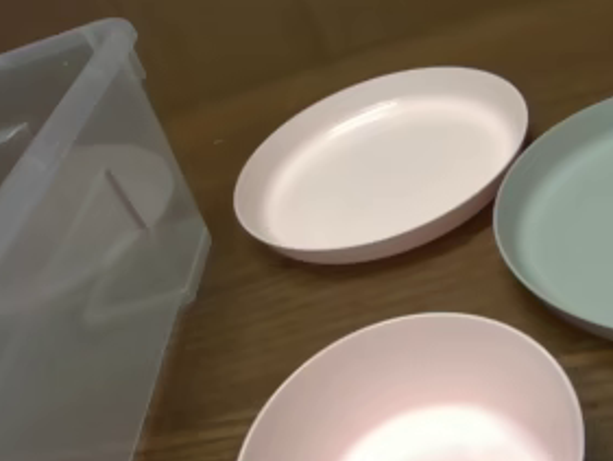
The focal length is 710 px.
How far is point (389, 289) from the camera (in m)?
0.37
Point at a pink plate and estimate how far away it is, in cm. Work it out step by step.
Position in the image: (371, 175)
Opposite edges: (246, 229), (522, 103)
Size in the image = √((522 - 246)² + (229 - 103)²) = 303 px
Actual size ≈ 18.6 cm
Distance = focal length × actual size / size in the image = 710 × 18.6 / 303 = 43.6 cm
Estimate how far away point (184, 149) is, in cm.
56.6
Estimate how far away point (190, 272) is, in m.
0.42
